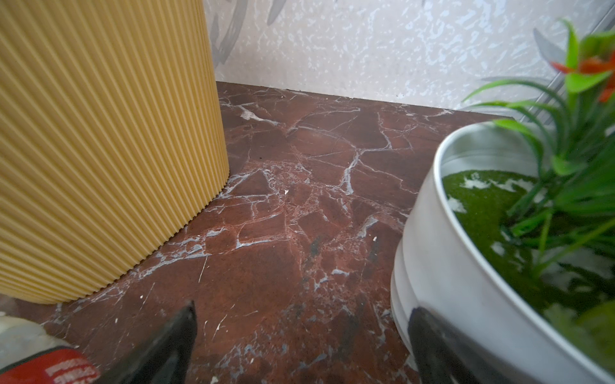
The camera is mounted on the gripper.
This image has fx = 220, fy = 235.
**Question:** The red-label bottle at (50,369) lands on which side, left or right, if the image is flipped top-to-bottom?
**Answer:** left

**Question:** To set a cup down right next to the red-label bottle at (50,369), which side of the image should it go on, left or right?
**Answer:** left

**Question:** Seen through the front of a slide of this image, which side holds the bin at (99,149), right or left?
**Answer:** left

